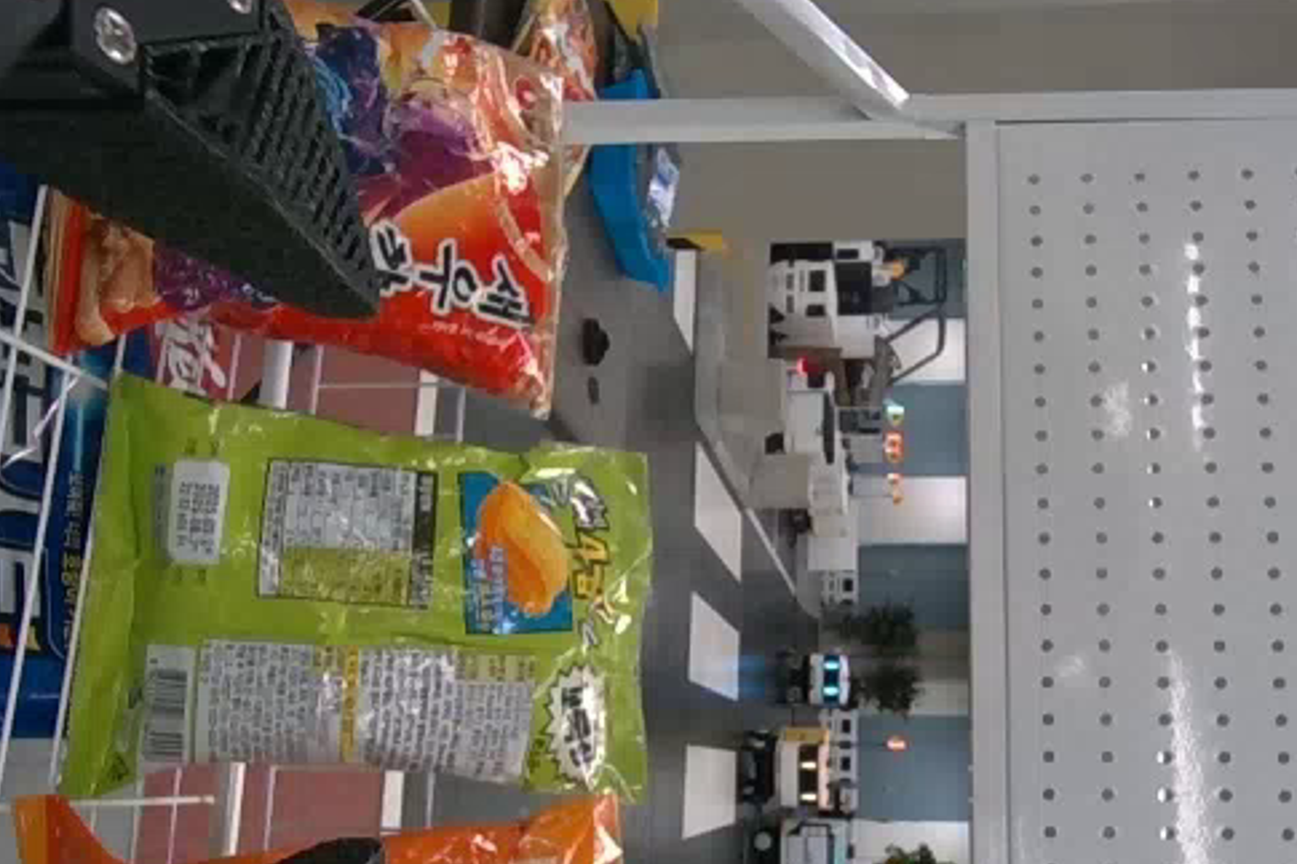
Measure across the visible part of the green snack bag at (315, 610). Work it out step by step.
True span ≈ 21.9 cm
Opposite edges: (89, 585), (636, 646)
Apparent span = √((636 − 89)² + (646 − 585)²) = 550 px
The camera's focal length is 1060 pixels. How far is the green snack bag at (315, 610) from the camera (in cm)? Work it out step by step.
Distance from the camera = focal length × true span / apparent span = 1060 × 21.9 / 550 = 42.2 cm
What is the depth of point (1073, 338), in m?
0.484
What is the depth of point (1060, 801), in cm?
44.9
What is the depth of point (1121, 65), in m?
2.010
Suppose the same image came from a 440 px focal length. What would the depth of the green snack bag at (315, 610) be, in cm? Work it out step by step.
Distance from the camera = focal length × true span / apparent span = 440 × 21.9 / 550 = 17.5 cm
